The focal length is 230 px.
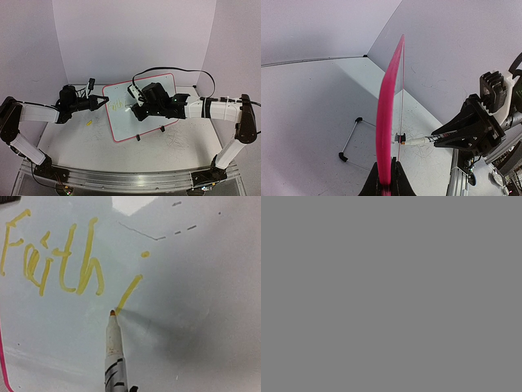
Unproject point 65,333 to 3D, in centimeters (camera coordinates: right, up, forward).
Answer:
(-4.6, -2.8, 15.5)

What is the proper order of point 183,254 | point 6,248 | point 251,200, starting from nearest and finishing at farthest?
point 251,200 < point 183,254 < point 6,248

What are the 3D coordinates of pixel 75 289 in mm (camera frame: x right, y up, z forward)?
(-33, 3, 136)

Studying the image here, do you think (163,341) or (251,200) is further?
(163,341)

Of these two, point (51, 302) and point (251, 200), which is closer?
point (251, 200)

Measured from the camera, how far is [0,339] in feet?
0.590

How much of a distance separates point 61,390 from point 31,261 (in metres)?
0.126

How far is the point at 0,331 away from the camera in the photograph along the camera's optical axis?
17.4 centimetres

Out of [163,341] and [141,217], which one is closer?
[141,217]

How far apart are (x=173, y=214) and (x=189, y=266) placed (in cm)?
2.7

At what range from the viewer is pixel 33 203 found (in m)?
0.115

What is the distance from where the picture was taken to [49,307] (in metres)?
0.147

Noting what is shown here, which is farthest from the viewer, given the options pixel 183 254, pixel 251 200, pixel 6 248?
pixel 6 248

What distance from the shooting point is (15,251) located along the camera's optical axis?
133 mm

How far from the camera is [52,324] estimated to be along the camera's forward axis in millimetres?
154

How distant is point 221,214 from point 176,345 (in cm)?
8.1

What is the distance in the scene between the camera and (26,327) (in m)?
0.163

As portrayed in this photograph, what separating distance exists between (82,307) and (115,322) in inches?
1.03

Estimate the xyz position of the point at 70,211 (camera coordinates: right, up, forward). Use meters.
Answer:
(-0.032, 0.044, 0.113)

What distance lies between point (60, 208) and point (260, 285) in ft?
0.378

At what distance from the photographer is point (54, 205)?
11.3cm

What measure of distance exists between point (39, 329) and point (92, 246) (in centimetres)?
8.1

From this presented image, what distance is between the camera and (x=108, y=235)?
11.5 centimetres
